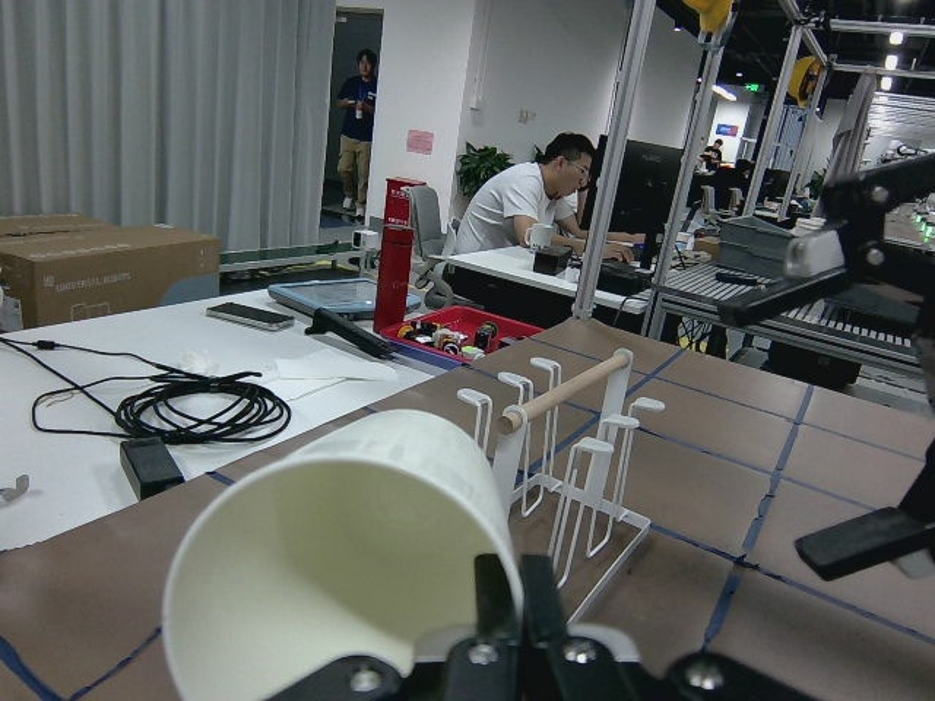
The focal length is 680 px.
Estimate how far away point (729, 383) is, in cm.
118.6
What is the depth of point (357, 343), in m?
1.287
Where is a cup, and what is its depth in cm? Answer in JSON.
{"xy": [336, 554], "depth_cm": 20.5}
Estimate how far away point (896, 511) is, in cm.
24.7
